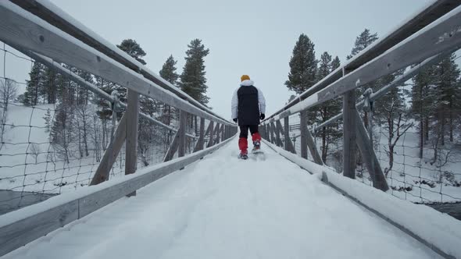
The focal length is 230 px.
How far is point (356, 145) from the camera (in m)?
2.572
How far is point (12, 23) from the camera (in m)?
1.532
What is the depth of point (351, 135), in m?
2.514
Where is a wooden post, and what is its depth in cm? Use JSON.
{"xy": [131, 133], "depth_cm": 245.9}
